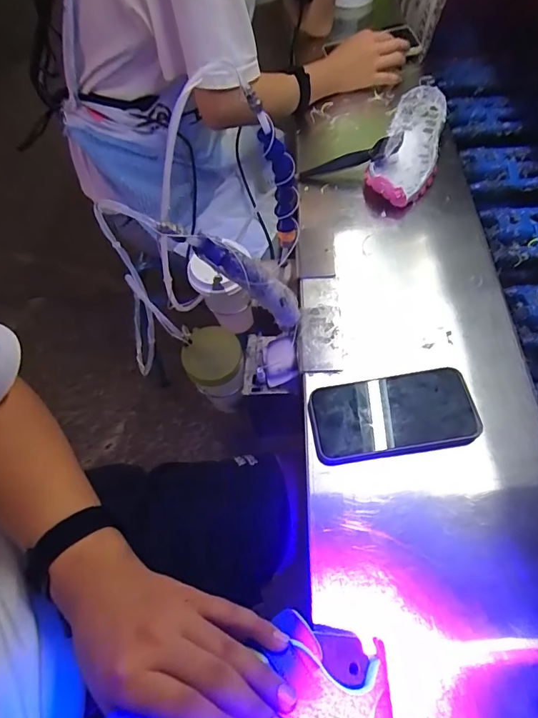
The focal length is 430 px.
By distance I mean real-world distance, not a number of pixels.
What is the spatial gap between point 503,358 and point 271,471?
1.034ft

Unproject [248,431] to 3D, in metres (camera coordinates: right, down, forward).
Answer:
(-0.059, 0.208, 1.257)

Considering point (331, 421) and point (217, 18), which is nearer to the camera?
point (331, 421)

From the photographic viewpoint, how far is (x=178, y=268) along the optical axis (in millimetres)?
850

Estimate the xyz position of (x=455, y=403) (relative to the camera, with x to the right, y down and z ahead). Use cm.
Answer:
(19.1, 4.5, 44.0)

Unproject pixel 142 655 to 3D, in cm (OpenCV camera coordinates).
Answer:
(-7.8, 18.3, 27.3)

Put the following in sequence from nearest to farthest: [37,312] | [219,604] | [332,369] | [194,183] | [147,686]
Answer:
1. [147,686]
2. [219,604]
3. [332,369]
4. [194,183]
5. [37,312]

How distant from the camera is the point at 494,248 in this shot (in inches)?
23.61

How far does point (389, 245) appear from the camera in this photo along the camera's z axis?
571 millimetres

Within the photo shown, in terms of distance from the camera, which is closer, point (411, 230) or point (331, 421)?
point (331, 421)

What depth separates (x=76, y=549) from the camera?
34.6 cm

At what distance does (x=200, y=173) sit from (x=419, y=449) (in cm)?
64.9

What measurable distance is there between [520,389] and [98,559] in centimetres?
43.2

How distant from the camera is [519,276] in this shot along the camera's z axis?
57.6cm

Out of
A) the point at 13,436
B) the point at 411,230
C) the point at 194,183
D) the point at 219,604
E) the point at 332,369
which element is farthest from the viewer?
the point at 194,183

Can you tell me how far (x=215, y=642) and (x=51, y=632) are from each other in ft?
0.561

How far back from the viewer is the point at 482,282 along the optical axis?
527 mm

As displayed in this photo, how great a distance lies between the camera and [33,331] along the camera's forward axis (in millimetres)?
1512

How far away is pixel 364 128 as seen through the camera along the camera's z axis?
2.356ft

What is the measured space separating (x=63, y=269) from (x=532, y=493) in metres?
1.736

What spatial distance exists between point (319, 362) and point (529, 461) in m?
0.229

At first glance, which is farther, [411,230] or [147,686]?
[411,230]

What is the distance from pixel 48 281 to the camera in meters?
1.721
